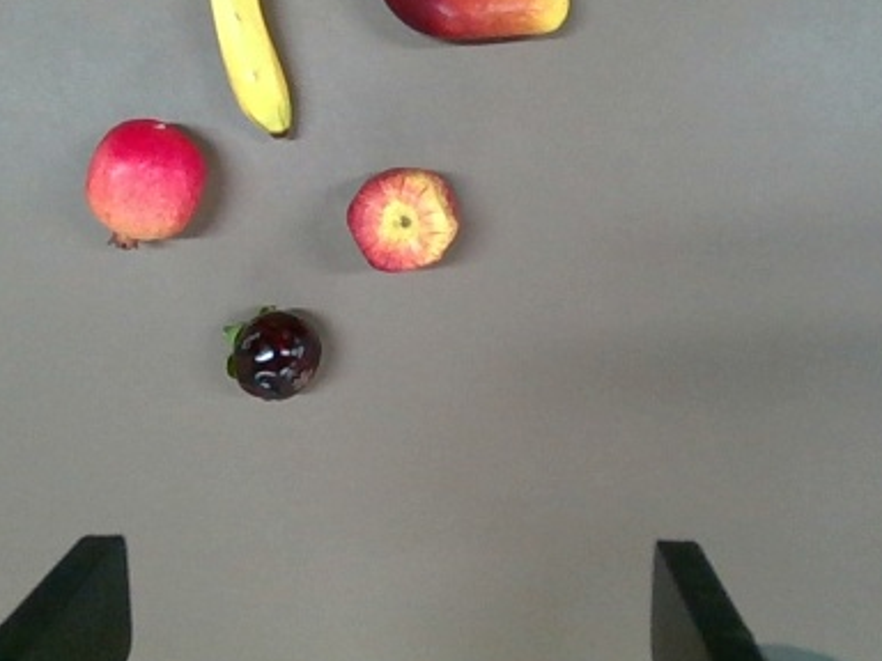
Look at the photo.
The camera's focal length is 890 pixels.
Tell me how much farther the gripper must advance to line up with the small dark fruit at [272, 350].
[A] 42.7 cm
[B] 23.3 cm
A
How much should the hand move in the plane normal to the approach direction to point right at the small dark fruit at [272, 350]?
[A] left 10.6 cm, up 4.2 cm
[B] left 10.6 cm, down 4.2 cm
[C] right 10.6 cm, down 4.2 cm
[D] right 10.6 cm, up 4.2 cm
B
